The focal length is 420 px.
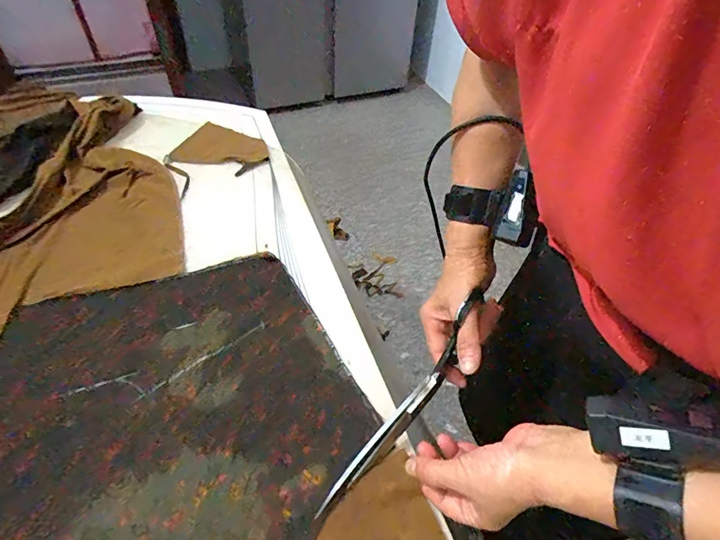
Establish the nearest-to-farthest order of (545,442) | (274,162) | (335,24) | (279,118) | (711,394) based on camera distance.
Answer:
1. (711,394)
2. (545,442)
3. (274,162)
4. (335,24)
5. (279,118)

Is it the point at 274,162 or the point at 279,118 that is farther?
the point at 279,118

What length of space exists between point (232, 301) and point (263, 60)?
3.407 ft

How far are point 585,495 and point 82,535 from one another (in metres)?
0.40

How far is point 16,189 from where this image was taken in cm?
61.0

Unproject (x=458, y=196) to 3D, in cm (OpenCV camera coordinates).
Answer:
(10.2, -7.7, 43.4)

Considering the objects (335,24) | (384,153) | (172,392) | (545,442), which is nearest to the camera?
(545,442)

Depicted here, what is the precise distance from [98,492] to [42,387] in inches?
5.27

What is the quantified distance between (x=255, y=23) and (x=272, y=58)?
13.3 centimetres

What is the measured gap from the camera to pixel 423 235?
1556 mm

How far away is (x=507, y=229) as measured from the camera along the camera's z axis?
39.8 cm

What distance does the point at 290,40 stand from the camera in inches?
51.79

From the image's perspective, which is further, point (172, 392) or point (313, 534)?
point (172, 392)

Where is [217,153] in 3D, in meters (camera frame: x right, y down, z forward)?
(-0.236, -0.193, 0.691)

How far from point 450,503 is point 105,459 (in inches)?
12.69

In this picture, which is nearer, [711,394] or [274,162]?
[711,394]

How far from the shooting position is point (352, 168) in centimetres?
160.8

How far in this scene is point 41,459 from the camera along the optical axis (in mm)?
391

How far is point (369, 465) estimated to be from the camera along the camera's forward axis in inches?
15.29

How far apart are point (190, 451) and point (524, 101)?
16.65 inches

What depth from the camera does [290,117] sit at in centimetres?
148.6

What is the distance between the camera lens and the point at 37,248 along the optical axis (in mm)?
526

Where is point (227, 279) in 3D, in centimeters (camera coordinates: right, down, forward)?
(-17.0, 1.2, 53.4)
